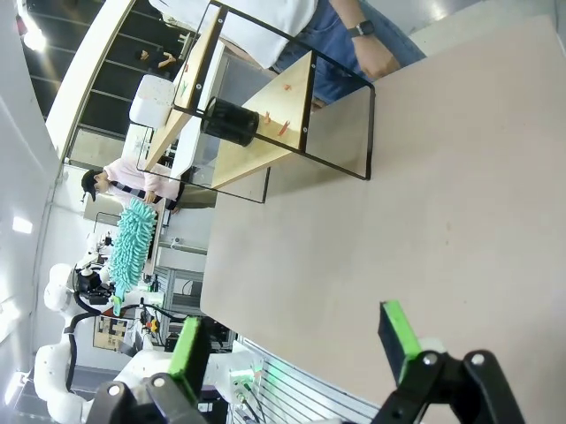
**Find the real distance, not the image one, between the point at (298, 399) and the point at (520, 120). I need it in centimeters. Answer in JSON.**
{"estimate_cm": 84.2}

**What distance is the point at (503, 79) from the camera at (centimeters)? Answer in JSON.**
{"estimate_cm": 35.0}

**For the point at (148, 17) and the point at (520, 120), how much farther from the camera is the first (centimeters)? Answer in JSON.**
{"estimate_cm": 446.2}

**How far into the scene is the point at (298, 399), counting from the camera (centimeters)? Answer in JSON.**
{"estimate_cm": 79.5}

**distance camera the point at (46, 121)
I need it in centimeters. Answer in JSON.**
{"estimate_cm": 434.9}

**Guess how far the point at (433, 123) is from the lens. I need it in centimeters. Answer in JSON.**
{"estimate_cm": 45.8}

